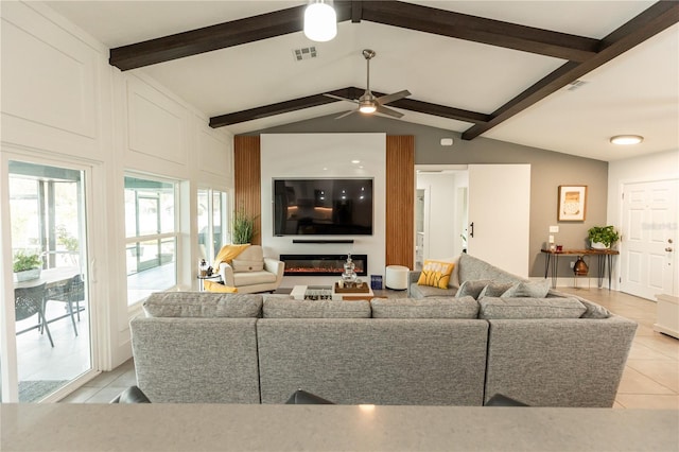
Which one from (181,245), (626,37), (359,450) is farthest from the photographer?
(181,245)

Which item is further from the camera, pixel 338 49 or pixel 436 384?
pixel 338 49

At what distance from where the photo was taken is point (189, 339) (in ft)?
6.88

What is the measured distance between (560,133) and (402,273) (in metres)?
3.30

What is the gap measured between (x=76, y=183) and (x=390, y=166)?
15.5 ft

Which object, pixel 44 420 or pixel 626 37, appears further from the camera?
pixel 626 37

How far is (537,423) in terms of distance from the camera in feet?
2.33

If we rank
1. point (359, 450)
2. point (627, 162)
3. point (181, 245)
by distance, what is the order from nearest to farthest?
point (359, 450), point (181, 245), point (627, 162)

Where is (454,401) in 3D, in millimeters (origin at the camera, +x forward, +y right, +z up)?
(2102, 727, -1108)

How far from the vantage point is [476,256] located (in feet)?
19.9

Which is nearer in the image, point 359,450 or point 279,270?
point 359,450

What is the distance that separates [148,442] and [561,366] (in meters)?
2.31

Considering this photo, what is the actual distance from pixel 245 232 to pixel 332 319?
4.37m

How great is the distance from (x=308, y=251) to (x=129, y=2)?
14.5ft

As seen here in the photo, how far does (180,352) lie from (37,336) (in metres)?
1.29

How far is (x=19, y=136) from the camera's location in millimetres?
2174

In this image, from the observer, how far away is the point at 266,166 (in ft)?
20.1

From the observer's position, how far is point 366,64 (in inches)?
167

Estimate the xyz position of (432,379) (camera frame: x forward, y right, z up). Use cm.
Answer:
(208, 58, -96)

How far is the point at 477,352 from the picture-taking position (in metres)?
2.07

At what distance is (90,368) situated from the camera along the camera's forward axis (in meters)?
2.91

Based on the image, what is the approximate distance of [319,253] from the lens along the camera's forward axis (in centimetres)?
620

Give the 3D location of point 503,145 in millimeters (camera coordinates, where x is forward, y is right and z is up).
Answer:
(6219, 3062, 1496)
